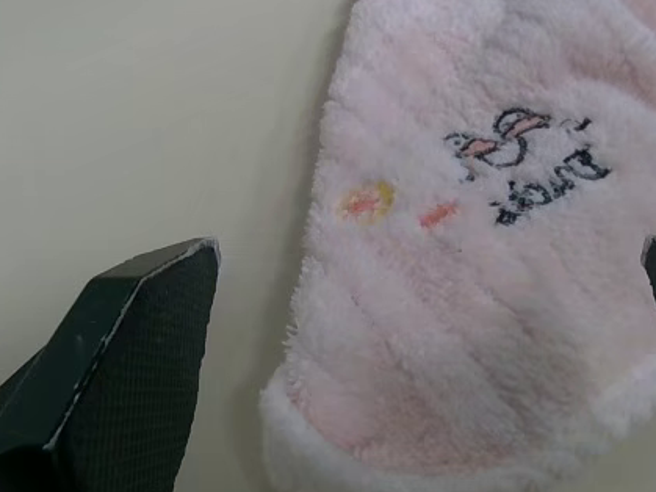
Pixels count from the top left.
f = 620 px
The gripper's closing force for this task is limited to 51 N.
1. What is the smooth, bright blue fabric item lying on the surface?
The fabric is fluffy and pale pink, not smooth and blue.
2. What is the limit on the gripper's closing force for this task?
The closing force is limited to 51 N.
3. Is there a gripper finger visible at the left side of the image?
Yes, a dark gripper finger is visible at the left side.
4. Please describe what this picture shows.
A fluffy pale pink cloth with embroidered decorations lies on a plain light-coloured surface, with dark gripper fingers at the edges of the view.
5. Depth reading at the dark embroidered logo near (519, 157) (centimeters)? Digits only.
15
